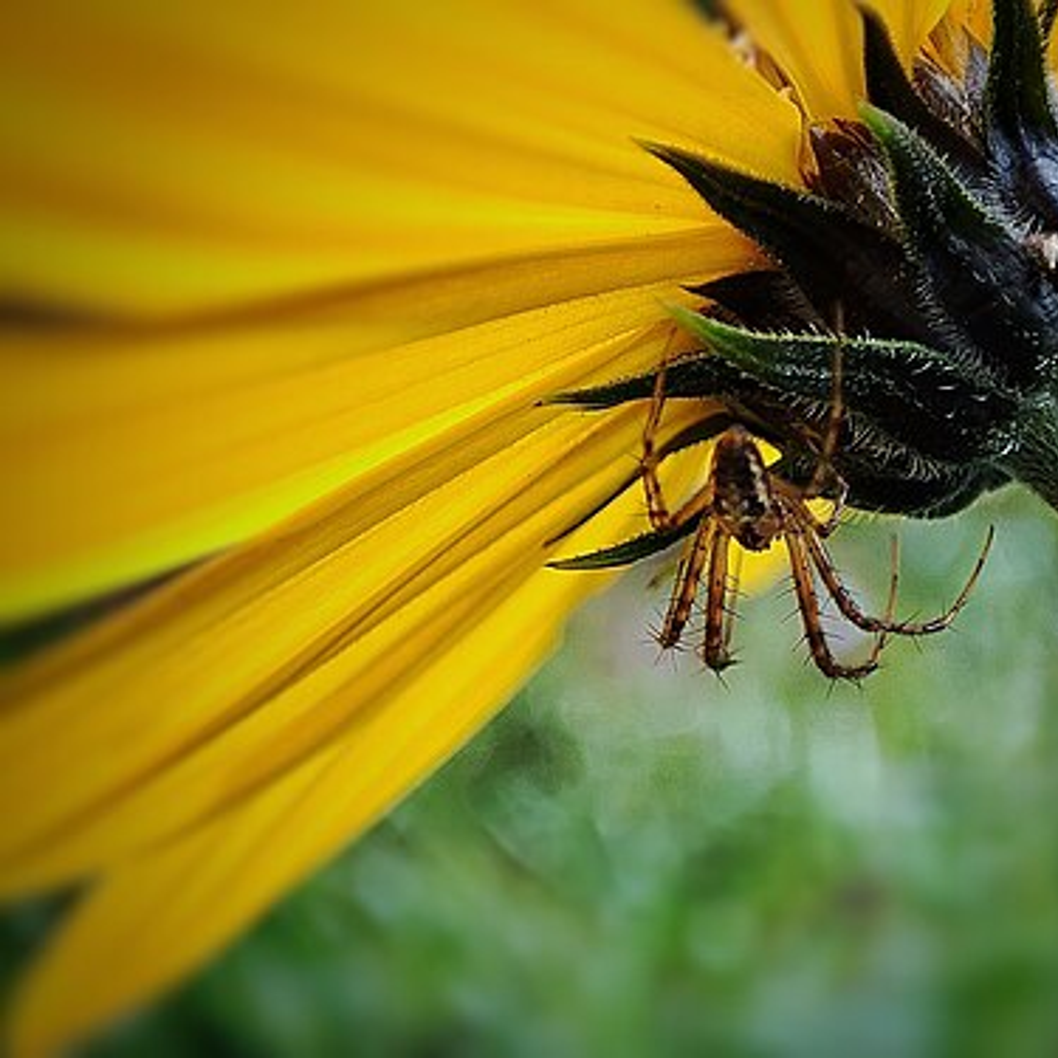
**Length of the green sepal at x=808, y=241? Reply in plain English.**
From one end to the other, the green sepal at x=808, y=241 is roughly 14 mm.

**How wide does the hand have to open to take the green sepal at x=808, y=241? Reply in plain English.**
The green sepal at x=808, y=241 is roughly 3 mm across.

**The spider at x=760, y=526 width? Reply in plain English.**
The spider at x=760, y=526 is approximately 17 mm in width.

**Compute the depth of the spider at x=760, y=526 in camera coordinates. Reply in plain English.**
Relative to the camera, the spider at x=760, y=526 sits at a depth of 146 mm.

